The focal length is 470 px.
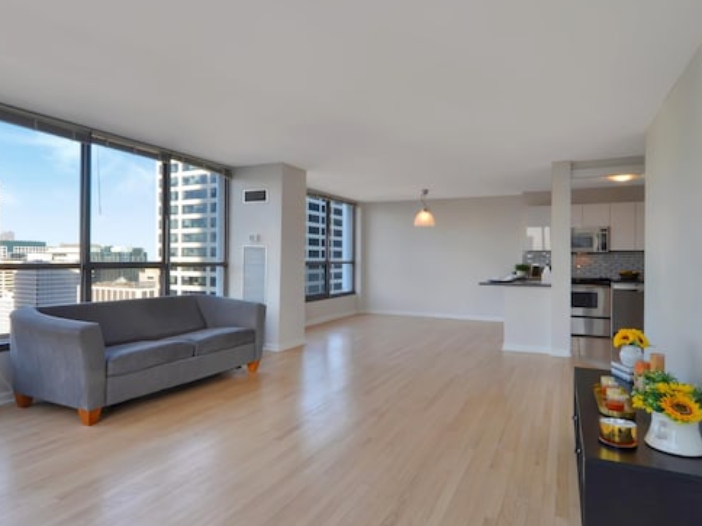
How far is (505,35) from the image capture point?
273cm

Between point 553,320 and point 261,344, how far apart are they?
3.78 m

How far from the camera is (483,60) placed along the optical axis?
9.99ft

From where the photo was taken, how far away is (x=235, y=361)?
4730 millimetres

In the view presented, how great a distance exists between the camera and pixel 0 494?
7.54 feet

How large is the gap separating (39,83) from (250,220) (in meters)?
3.27

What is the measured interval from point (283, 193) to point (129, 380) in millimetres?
3277

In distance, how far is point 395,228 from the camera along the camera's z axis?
408 inches

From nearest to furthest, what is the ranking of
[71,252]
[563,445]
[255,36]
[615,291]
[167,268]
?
[255,36]
[563,445]
[71,252]
[167,268]
[615,291]

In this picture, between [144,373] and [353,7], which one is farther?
[144,373]

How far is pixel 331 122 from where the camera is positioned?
431cm

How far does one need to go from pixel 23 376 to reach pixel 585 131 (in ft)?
18.1

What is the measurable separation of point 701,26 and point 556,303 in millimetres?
3953

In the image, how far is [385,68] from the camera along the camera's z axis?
10.3 ft

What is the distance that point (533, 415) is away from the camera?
152 inches

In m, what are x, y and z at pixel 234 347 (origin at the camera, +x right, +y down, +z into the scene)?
(-1.21, 0.87, 4.73)

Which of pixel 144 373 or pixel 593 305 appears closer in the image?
pixel 144 373

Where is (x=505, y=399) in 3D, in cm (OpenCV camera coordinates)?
(137, 122, 427)

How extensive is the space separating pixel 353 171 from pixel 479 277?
13.6 ft

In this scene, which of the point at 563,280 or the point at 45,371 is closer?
the point at 45,371

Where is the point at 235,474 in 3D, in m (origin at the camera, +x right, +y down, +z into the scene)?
(-0.67, 1.23, 2.64)

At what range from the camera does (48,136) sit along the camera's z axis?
4.15 m

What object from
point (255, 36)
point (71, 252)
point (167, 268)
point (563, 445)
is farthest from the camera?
point (167, 268)
